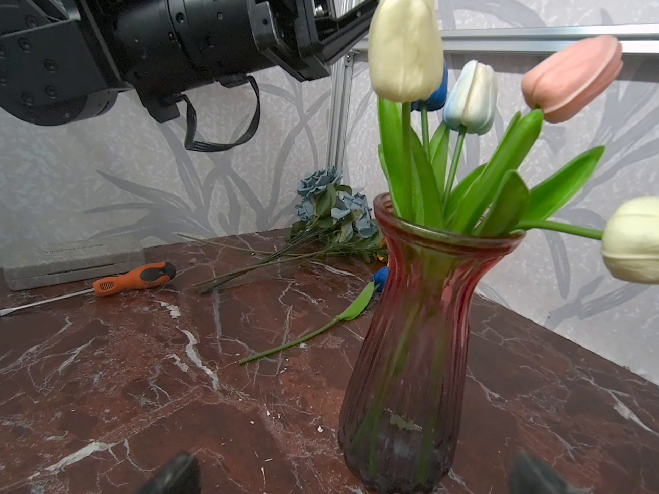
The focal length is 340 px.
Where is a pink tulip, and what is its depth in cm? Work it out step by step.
Pixel: (575, 74)
Opposite edges: (557, 51), (593, 98)
Apparent size = √((593 - 557)² + (98 - 51)²) = 59 px
Real size ≈ 3.1 cm
Distance = focal length × real size / apparent size = 340 × 3.1 / 59 = 17.9 cm
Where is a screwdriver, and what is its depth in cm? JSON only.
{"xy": [153, 274], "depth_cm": 50.0}
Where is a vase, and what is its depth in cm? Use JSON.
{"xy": [401, 401], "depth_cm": 24.7}
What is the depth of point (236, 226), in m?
0.818
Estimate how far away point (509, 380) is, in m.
0.432
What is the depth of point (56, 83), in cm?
20.5
